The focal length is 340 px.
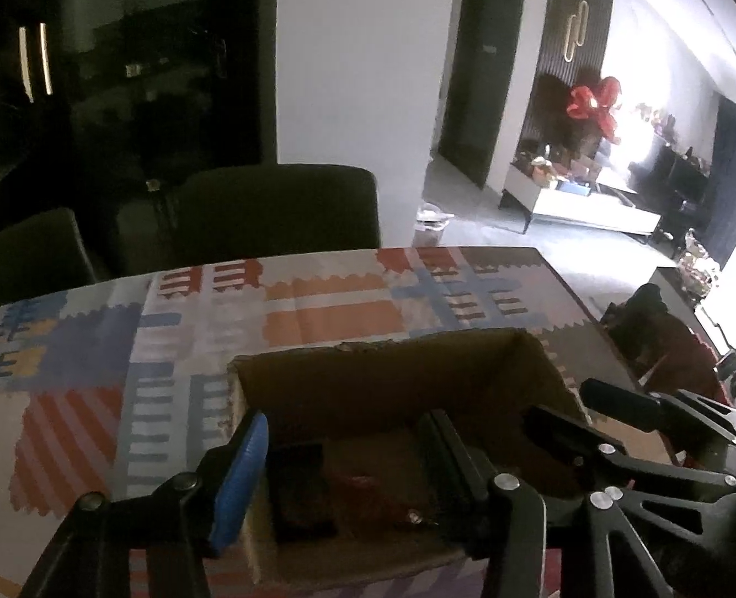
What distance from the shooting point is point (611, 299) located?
1.810 meters

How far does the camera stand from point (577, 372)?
1.394 ft

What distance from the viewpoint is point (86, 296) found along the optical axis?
430 millimetres

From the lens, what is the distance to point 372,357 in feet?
0.766

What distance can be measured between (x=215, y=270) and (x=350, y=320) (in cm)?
23.4

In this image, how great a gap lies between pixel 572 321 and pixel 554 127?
2322 mm

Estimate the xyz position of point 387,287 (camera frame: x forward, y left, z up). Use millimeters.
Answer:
(509, -29, 18)

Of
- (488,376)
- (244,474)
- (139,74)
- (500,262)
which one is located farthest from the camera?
(139,74)

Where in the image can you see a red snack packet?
(366, 494)

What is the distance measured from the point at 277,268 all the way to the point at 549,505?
1.627 ft

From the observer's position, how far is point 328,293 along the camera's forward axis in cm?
48.7

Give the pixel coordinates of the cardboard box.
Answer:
(404, 381)

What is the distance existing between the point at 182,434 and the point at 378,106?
47.22 inches

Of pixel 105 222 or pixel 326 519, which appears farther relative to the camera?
pixel 105 222

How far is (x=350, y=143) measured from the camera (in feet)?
3.892

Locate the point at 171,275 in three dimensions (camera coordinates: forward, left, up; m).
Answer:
(0.484, 0.316, 0.045)

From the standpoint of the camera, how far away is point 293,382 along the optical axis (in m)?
0.232

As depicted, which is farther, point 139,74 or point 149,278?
point 139,74

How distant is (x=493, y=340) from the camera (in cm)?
25.6
